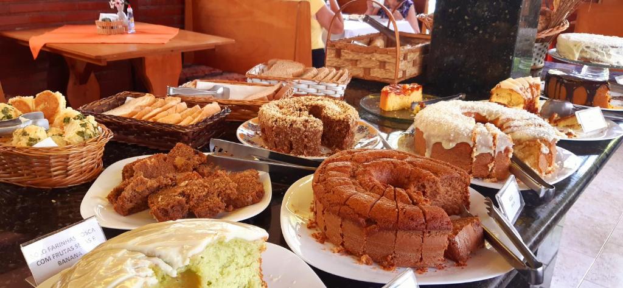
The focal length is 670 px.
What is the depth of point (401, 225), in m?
0.860
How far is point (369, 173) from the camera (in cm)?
95.6
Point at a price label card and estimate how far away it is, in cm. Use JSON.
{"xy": [61, 248], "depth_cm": 80.7}
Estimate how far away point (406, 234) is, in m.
0.864
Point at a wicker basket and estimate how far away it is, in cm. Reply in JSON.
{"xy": [154, 129], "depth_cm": 116.0}
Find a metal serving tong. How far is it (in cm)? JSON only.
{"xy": [257, 158], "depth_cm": 112.3}
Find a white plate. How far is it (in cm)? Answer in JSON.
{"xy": [374, 272], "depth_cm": 84.4}
